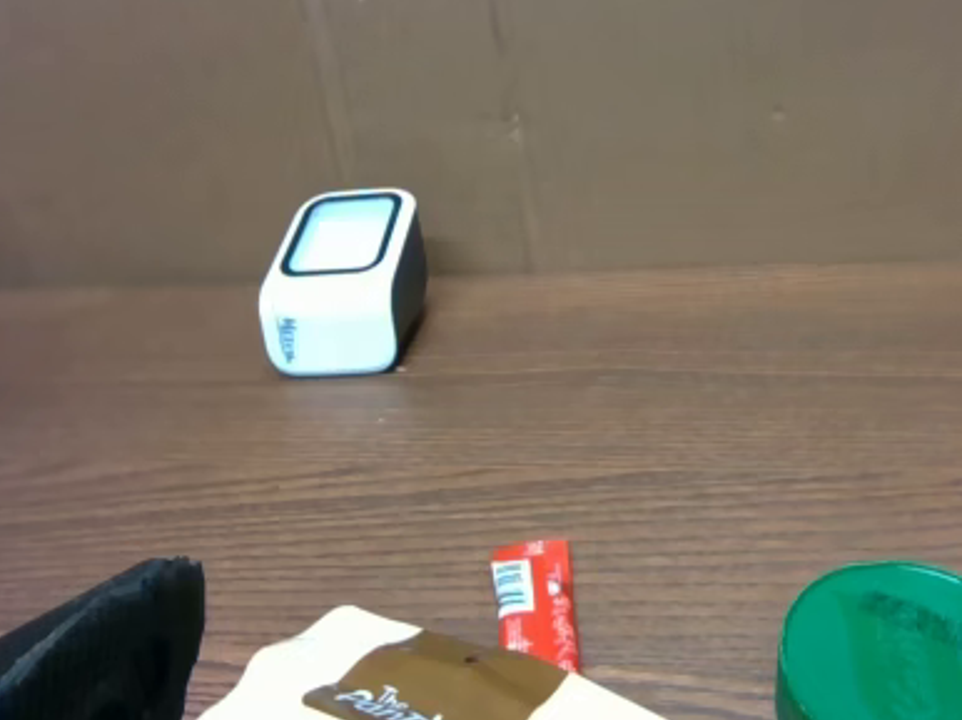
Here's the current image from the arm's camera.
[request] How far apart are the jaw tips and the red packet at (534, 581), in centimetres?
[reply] 25.5 cm.
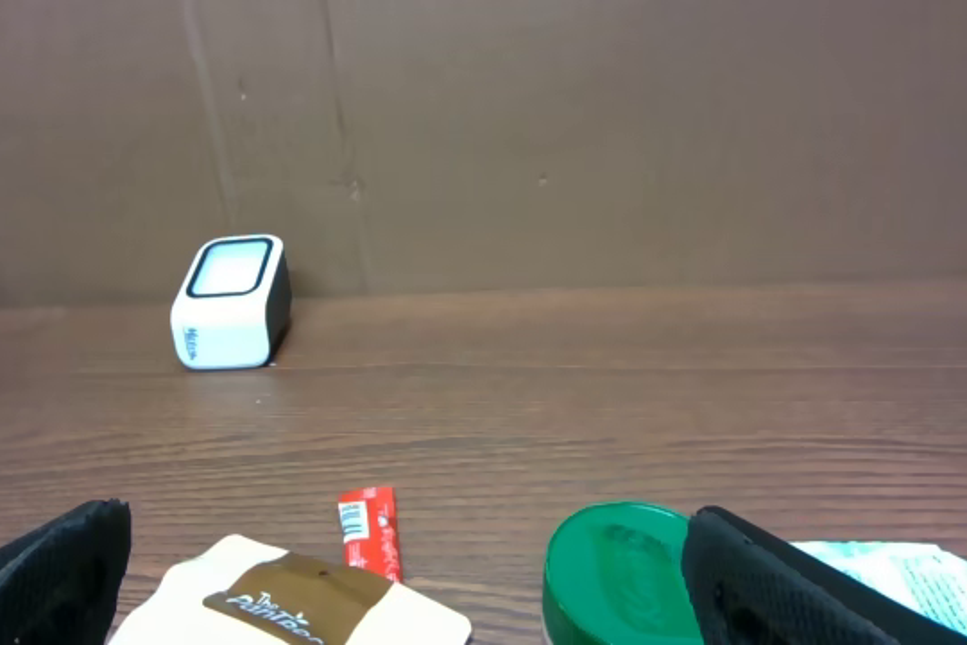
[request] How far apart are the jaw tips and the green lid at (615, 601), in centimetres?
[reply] 12.6 cm.
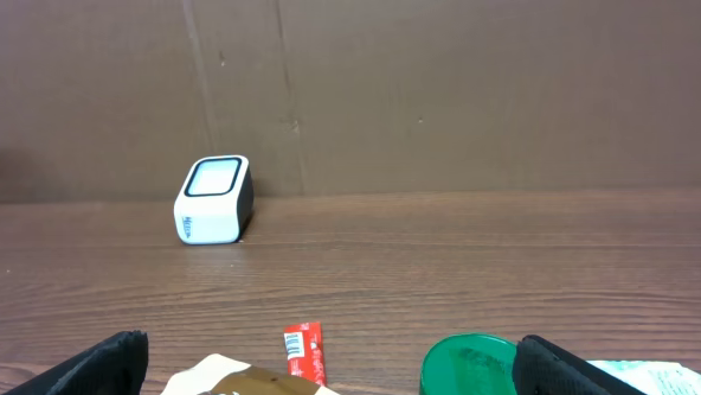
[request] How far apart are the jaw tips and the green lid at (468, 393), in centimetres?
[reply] 12.9 cm.
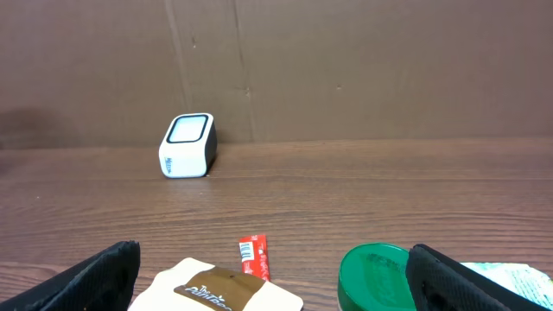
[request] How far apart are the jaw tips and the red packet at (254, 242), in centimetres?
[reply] 26.8 cm.
